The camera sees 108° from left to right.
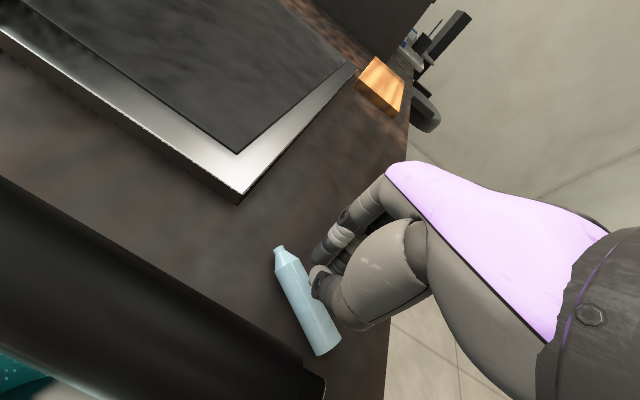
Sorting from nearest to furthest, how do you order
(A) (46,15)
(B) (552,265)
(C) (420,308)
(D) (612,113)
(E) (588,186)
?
1. (B) (552,265)
2. (A) (46,15)
3. (C) (420,308)
4. (D) (612,113)
5. (E) (588,186)

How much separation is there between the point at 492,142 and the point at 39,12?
11.417ft

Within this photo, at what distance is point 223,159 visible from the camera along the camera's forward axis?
0.222m

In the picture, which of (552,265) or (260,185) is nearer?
(552,265)

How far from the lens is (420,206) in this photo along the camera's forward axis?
84 mm

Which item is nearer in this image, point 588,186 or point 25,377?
point 25,377

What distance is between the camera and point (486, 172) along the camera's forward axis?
3.010m

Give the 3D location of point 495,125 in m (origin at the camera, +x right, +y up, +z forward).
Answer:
(1.993, 0.846, 2.654)

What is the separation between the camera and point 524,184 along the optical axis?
116.35 inches

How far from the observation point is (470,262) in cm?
5.6

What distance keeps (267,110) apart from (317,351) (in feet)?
0.862

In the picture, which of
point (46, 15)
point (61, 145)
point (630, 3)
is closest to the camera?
point (61, 145)

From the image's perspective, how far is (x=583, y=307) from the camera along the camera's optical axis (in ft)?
0.122

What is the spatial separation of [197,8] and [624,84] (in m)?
3.549

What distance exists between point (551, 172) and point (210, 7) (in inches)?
149.04

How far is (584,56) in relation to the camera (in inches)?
82.90

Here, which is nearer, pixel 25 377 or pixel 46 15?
pixel 25 377

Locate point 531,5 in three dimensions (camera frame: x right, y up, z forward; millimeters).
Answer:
(1824, 1677, 2016)

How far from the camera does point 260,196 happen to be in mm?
249

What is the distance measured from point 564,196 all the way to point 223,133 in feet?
12.675

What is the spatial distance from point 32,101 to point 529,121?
3.512 m

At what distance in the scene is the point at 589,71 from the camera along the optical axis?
2155 millimetres

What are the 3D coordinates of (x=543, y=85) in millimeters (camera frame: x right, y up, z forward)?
(2212, 1133, 2314)
